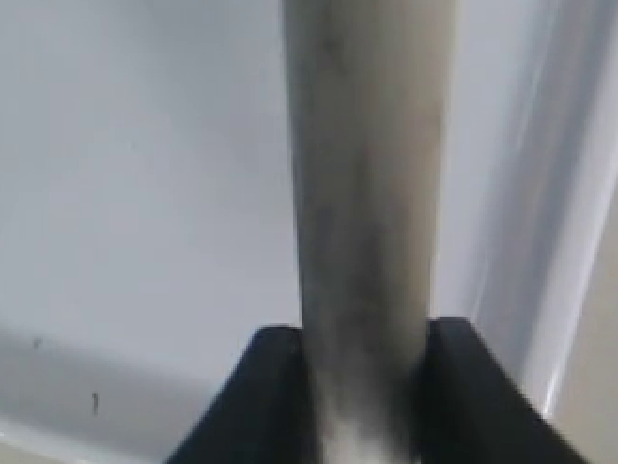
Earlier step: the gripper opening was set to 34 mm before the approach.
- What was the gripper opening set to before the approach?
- 34 mm
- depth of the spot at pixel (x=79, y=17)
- 19 cm
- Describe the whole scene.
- A blurry, pale grey-beige rod-like object runs down the middle of the view, with dark gripper fingers on either side of its lower end. Behind it is a smooth white, tray-like surface with raised edges, and a bit of beige surface shows beyond it.
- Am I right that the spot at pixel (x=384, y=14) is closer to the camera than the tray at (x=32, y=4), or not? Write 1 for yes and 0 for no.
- 1
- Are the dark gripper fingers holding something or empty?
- They appear to be closed around a pale, rod-like object.
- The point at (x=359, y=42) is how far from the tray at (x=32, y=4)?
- 13 cm
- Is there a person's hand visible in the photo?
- No, there is no hand in view.
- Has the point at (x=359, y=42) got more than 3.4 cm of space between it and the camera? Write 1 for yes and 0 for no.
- 1
